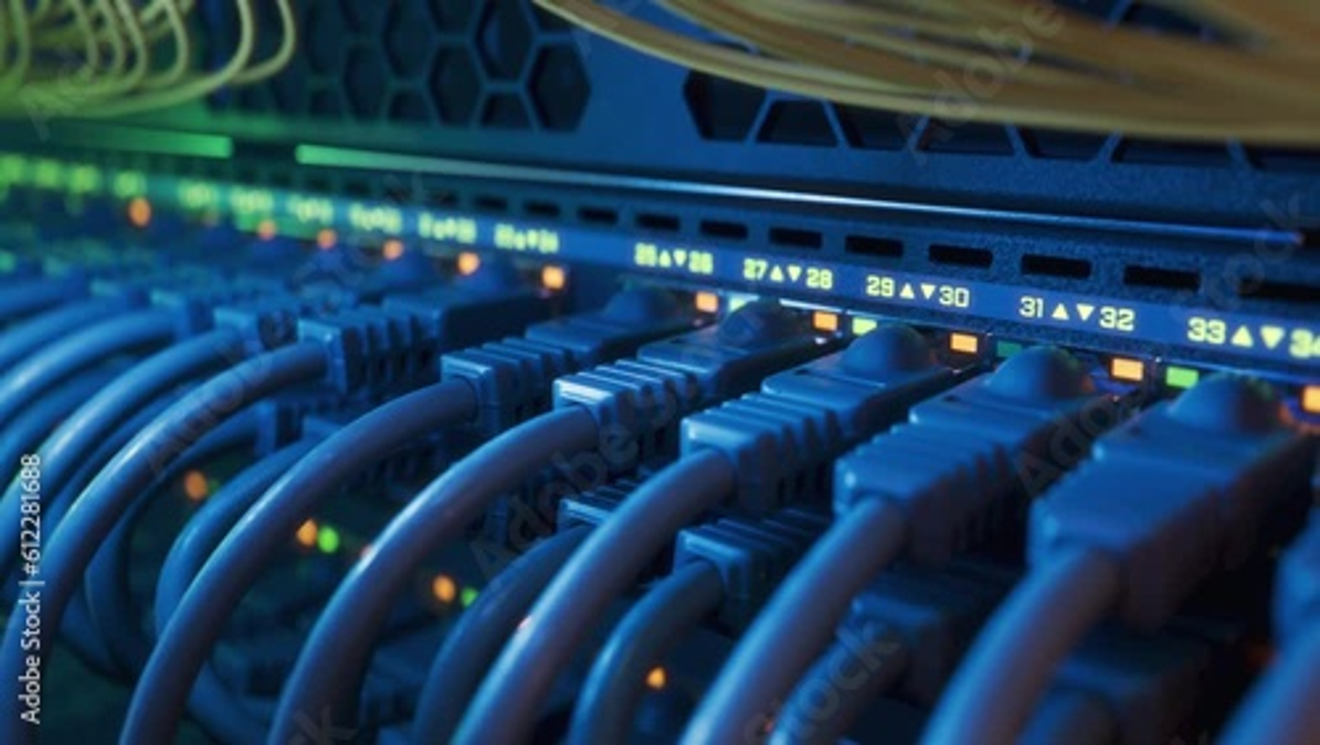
Please determine how far apart the spot at pixel (1152, 178) and the blue plastic connector housing at pixel (978, 450) are. A rough figure will do. Reply in plain English.
Answer:
The 3D distance between the spot at pixel (1152, 178) and the blue plastic connector housing at pixel (978, 450) comes to 33 millimeters.
Estimate how far from the lens the blue plastic connector housing at pixel (978, 450) is. A rough figure will do. Reply in plain English.
Answer:
The camera sees the blue plastic connector housing at pixel (978, 450) at a depth of 150 millimeters.
Say the depth of the spot at pixel (605, 569). A rough figure will do. Reply in plain English.
Answer:
Looking through the camera, the spot at pixel (605, 569) is about 147 millimeters away.
Any idea how far the spot at pixel (605, 569) is from the spot at pixel (854, 186)? A rough figure will do. Reply in plain English.
Answer:
The actual distance between the spot at pixel (605, 569) and the spot at pixel (854, 186) is close to 53 millimeters.
